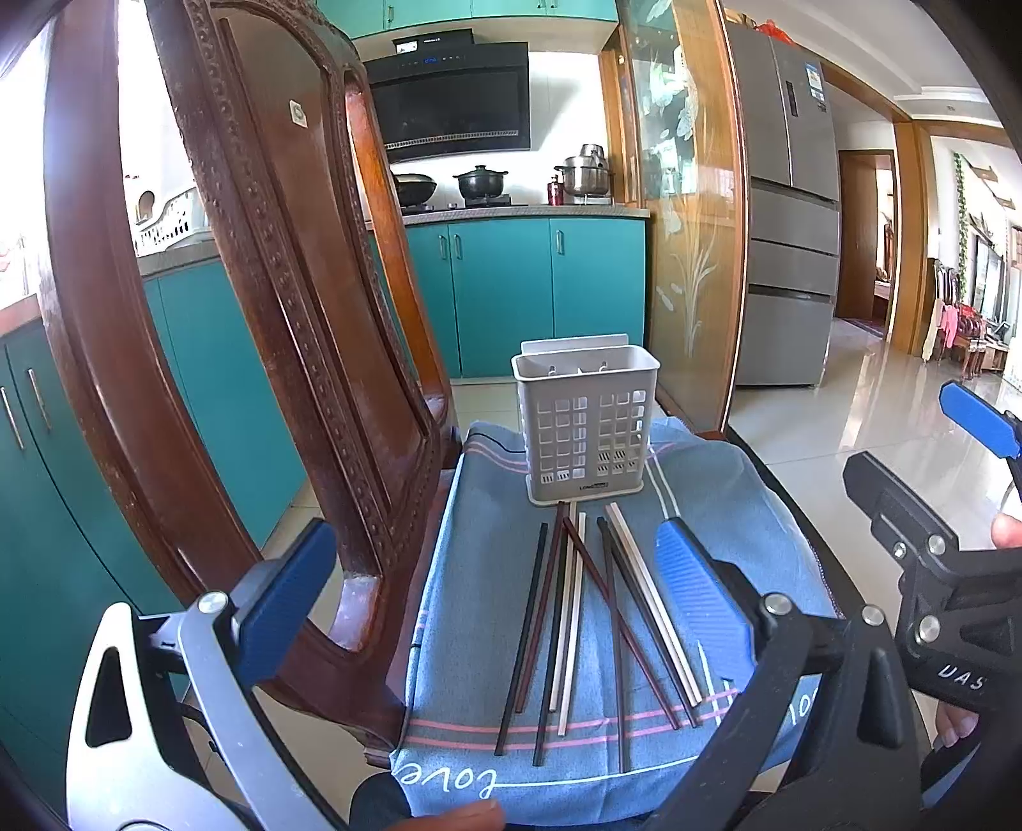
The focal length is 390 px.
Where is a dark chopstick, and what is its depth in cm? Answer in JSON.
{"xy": [537, 566], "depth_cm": 35.1}
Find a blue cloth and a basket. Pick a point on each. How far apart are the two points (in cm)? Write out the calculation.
Blue cloth: at (452, 751), depth ≈ 20.2 cm
Basket: at (583, 390), depth ≈ 39.7 cm
Offset in the image plane ≈ 29.0 cm
Depth offset = 39.7 − 20.2 = 19.5 cm
Straight-line distance = √(offset in the image plane² + depth offset²) = √(29.0² + 19.5²) = 34.9 cm
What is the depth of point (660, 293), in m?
1.494
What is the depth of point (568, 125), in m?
1.705
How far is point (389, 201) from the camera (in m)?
0.409
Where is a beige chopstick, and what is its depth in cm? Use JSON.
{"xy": [633, 555], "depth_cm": 35.0}
